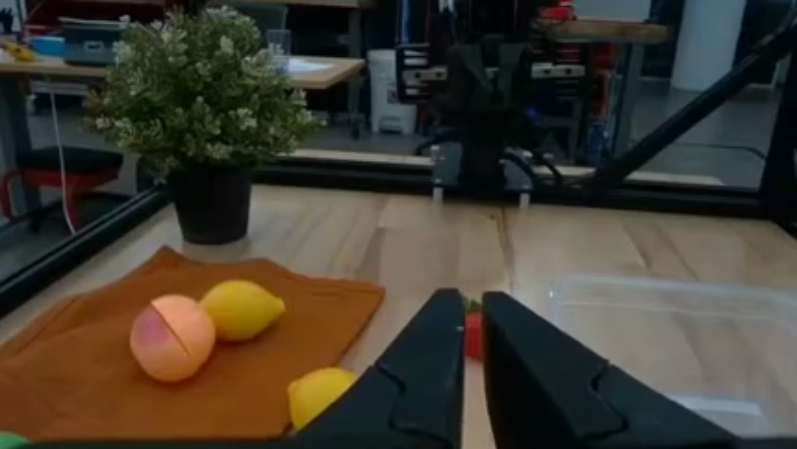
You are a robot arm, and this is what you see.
Input: In a horizontally flipped print of this photo, which half, left or right, should you tell a friend to check for the lemon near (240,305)?
Output: right
Input: Which way should the lemon slide to get farther from the centre of the photo, left or right?
Output: left
